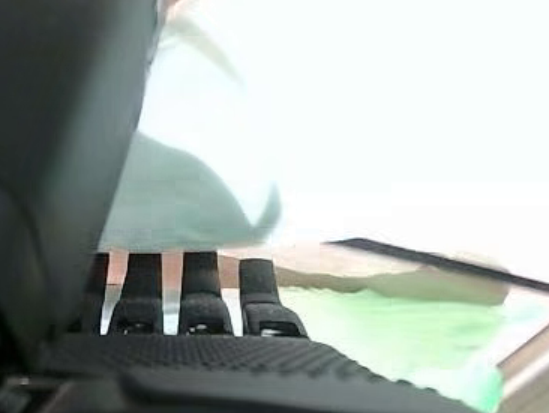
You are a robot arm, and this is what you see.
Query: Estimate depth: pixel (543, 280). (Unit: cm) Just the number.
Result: 29.6
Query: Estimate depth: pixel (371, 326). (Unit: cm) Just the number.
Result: 27.2
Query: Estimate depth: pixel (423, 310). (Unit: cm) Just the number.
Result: 28.0
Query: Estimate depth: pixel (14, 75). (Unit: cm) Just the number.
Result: 5.3
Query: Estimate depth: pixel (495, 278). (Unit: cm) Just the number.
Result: 29.0
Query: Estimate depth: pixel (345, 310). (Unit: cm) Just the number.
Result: 26.9
